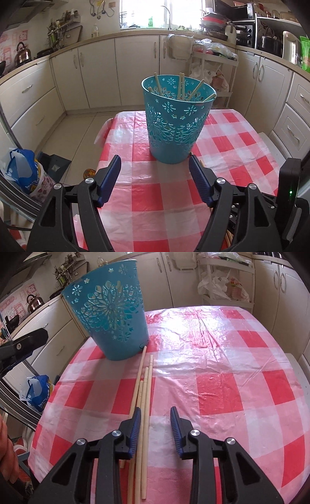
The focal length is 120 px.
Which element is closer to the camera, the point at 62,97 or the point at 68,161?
the point at 68,161

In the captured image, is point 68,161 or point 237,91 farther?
point 237,91

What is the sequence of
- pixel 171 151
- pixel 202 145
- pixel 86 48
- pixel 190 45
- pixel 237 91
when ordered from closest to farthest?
pixel 171 151
pixel 202 145
pixel 190 45
pixel 86 48
pixel 237 91

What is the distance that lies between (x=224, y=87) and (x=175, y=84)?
834 mm

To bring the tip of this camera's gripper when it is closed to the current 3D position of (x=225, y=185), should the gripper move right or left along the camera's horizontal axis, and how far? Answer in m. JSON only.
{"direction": "right", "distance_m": 0.051}

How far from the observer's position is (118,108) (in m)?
1.172

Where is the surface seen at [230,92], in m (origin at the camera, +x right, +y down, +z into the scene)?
(0.652, -0.290, 0.835)

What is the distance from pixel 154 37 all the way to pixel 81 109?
3.383 ft

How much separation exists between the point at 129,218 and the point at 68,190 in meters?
0.139

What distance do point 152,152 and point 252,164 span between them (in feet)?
0.879

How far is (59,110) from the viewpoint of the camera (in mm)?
1029

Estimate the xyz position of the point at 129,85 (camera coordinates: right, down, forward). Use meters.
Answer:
(-0.218, -0.367, 1.025)

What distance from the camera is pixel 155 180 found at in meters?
0.218

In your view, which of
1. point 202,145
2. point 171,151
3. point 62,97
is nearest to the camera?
point 171,151

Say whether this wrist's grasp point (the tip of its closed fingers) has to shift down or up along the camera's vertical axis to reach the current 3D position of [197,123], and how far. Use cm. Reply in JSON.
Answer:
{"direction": "up", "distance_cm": 3.9}

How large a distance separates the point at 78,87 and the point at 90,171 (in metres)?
0.861

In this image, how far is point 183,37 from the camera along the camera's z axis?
0.648 meters

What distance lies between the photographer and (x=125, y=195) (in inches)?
7.42

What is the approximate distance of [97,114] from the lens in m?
1.183

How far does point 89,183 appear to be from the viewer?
0.225 feet

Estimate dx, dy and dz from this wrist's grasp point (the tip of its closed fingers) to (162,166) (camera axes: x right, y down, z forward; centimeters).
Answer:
(1.7, 5.1, 11.6)

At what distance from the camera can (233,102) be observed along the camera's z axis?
980 mm

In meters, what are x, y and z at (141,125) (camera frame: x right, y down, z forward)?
(-0.037, -0.001, 0.350)

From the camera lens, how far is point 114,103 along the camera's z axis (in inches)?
44.63

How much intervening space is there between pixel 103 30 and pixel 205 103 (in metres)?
1.588

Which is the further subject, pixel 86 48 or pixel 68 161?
pixel 86 48

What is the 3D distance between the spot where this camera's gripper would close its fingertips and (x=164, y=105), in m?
0.070
